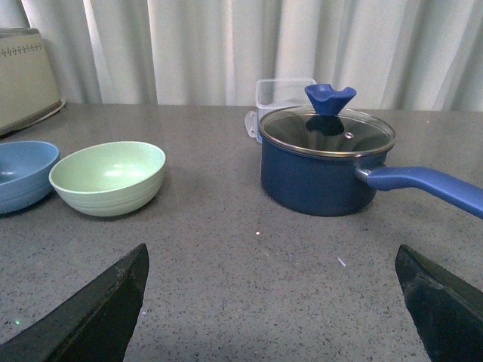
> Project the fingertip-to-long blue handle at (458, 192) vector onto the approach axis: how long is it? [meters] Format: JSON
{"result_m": 0.14}
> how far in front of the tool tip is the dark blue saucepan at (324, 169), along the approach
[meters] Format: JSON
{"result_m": 0.22}
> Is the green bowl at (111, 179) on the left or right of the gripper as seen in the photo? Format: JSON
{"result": "left"}
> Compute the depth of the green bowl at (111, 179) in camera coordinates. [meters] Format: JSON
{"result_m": 0.43}
